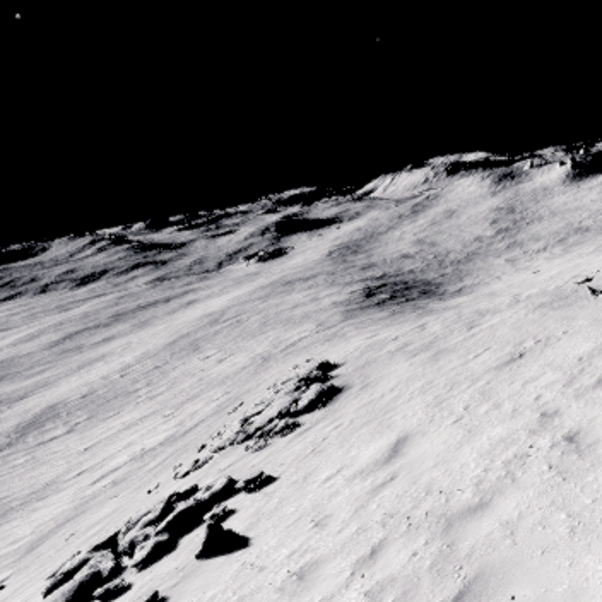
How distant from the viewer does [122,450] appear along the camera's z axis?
98.4 ft

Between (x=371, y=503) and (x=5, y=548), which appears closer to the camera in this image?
(x=371, y=503)

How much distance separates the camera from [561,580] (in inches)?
183

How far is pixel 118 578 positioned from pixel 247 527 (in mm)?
2760

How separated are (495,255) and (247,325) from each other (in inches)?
1318

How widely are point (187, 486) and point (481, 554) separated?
12771mm

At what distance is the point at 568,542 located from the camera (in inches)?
202

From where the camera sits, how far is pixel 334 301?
164 ft

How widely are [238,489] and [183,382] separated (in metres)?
26.4

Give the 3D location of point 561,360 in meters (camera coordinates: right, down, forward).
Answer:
(5.82, 1.34, 11.40)

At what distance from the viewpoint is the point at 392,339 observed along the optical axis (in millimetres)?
25293

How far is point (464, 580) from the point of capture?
5445mm

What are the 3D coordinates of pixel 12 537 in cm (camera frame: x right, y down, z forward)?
(-1144, 972, 2422)

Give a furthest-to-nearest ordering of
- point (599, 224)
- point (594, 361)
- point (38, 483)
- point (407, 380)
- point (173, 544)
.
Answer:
point (599, 224)
point (38, 483)
point (407, 380)
point (173, 544)
point (594, 361)

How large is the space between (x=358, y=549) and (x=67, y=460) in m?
28.4

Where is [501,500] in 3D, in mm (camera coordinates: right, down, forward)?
(2563, 2543, 6578)

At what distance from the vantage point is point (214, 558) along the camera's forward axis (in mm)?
9961

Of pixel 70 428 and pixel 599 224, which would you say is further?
pixel 599 224

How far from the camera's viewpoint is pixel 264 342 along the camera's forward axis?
1595 inches

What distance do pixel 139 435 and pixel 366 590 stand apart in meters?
27.2

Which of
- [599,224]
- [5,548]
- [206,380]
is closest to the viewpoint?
[5,548]

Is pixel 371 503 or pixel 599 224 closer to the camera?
pixel 371 503

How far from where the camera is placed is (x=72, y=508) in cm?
2455
